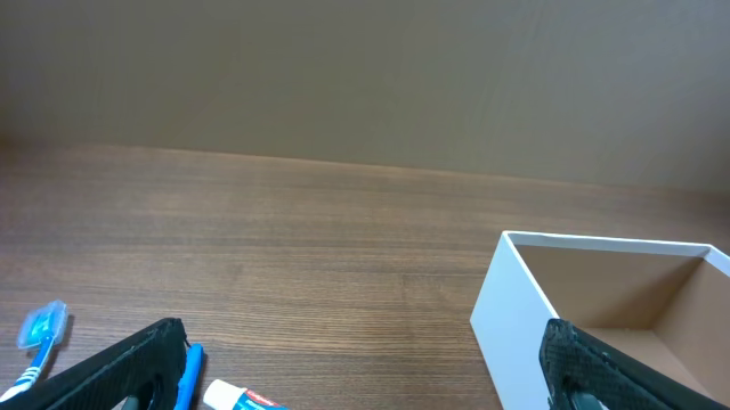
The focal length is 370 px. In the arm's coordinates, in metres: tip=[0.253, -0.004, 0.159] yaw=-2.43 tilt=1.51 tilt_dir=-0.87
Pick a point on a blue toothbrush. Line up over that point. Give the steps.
Blue toothbrush: pixel (40, 331)
Going straight down, the gripper lands: below the picture
Gap right in the picture ≈ -0.219 m
Gap up in the picture ≈ 0.120 m
Picture right, in the arm's axes = (cos(yaw), sin(yaw)) = (cos(-2.43), sin(-2.43)) = (-0.757, -0.653)
Picture up, in the arm's axes = (-sin(yaw), cos(yaw)) = (0.653, -0.757)
Move = gap right * picture right + gap up * picture up = -0.219 * (-0.757, -0.653) + 0.120 * (0.653, -0.757) = (0.244, 0.052) m
New position = tip + move = (0.253, -0.004) + (0.244, 0.052) = (0.497, 0.048) m
Distance to move = sqrt(0.244^2 + 0.052^2) = 0.249 m
Lined up before moving (within 0.02 m)? 0.249 >= 0.02, so no
